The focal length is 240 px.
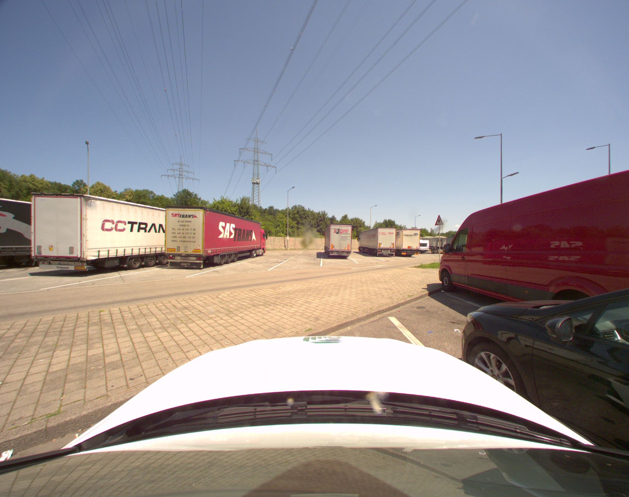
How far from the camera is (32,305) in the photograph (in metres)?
6.23

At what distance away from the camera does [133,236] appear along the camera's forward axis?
1437cm

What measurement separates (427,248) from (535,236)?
43.0m

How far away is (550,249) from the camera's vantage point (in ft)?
13.4

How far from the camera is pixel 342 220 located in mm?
70893

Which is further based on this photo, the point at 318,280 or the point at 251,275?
the point at 251,275

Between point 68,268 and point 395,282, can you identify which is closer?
point 395,282

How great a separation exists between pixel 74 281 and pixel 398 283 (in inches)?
558

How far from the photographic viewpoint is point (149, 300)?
6535 millimetres

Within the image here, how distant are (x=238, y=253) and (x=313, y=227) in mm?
37213

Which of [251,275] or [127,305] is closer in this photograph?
[127,305]

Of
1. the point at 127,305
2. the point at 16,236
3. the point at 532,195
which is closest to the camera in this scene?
the point at 532,195

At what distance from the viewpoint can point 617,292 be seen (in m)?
1.44

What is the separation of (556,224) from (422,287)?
4553 mm

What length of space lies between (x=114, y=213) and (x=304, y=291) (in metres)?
12.8

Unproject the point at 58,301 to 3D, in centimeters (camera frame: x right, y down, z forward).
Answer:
(-752, 154, 679)

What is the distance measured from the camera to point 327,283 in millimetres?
8818

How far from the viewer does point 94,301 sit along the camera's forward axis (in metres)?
6.61

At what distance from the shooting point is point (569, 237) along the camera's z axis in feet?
12.4

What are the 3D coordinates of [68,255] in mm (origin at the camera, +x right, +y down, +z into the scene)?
(-12243, 387, 11492)

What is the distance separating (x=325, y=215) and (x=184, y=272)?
4999 cm

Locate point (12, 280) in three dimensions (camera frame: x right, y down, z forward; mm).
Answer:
(-13900, 1482, 10681)

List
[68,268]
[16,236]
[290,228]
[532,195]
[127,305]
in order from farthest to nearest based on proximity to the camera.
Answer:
[290,228] → [16,236] → [68,268] → [127,305] → [532,195]
